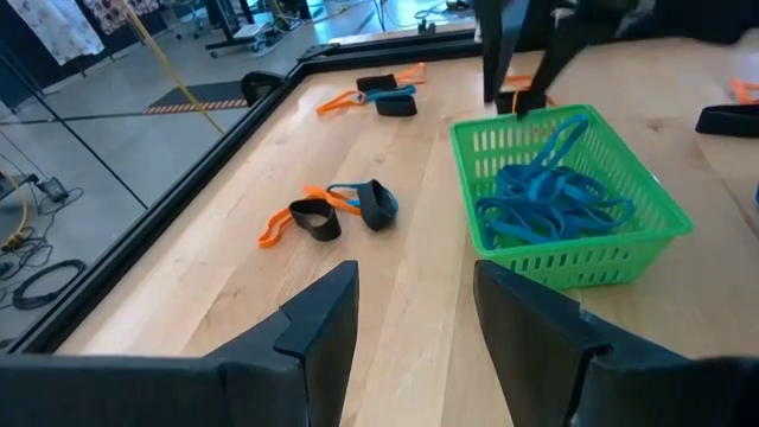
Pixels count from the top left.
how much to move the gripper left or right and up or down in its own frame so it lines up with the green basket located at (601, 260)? Right by 11.5 centimeters; down by 4.2 centimeters.
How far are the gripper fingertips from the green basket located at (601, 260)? Around 15.9 centimeters.
